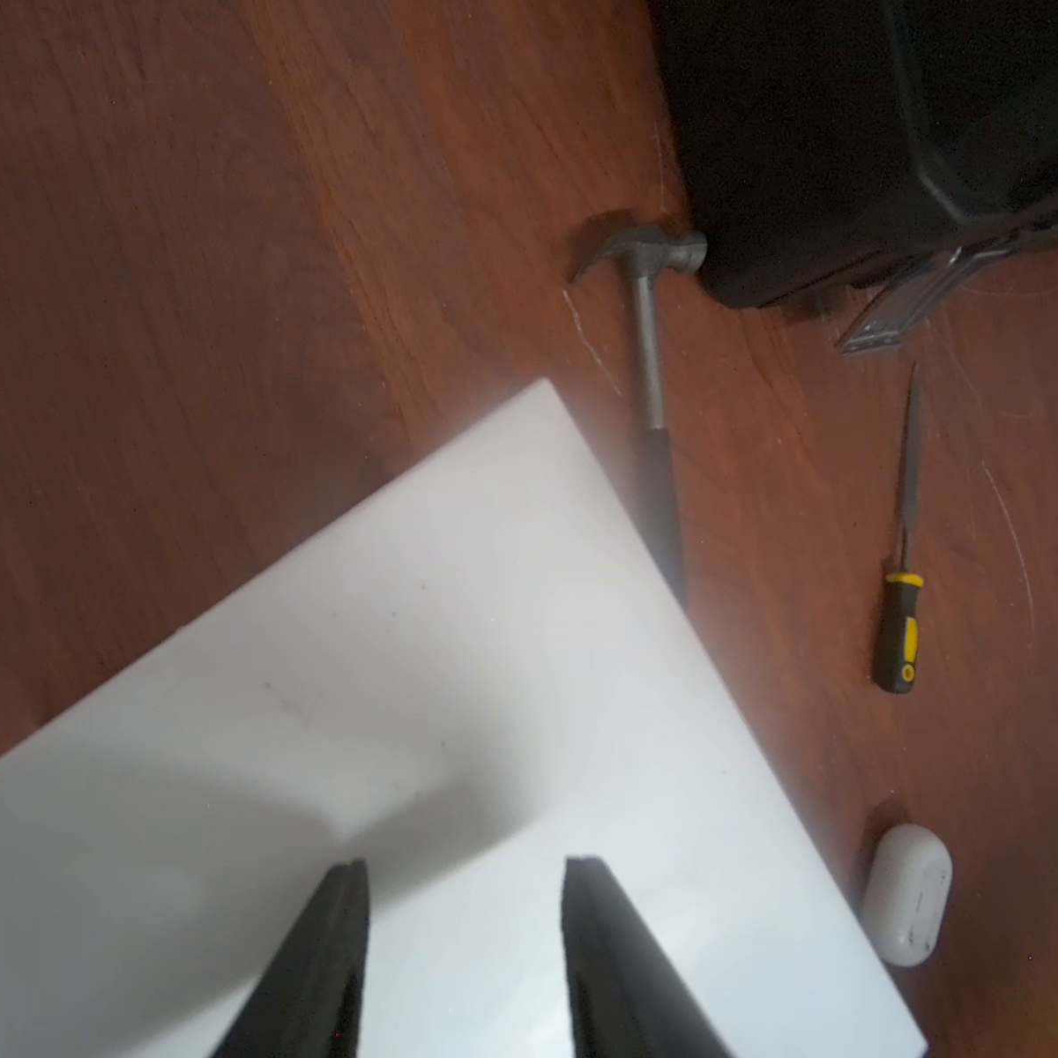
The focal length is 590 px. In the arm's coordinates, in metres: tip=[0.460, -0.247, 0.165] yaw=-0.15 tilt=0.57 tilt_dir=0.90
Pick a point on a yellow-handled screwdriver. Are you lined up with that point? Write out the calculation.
Yellow-handled screwdriver: pixel (898, 629)
Where the gripper would land: (459, 845)
Offset right in the picture: about 0.287 m
Offset up in the picture: about 0.005 m
Picture right, in the arm's axes = (cos(yaw), sin(yaw)) = (cos(-0.15), sin(-0.15)) = (0.989, -0.149)
Picture up, in the arm's axes = (-sin(yaw), cos(yaw)) = (0.149, 0.989)
Move = offset right * picture right + offset up * picture up = 0.287 * (0.989, -0.149) + 0.005 * (0.149, 0.989) = (0.285, -0.038) m
New position = tip + move = (0.460, -0.247) + (0.285, -0.038) = (0.745, -0.285) m
Length of the move = sqrt(0.285^2 + (-0.038)^2) = 0.288 m
Lined up (within 0.02 m)? 0.288 >= 0.02, so no
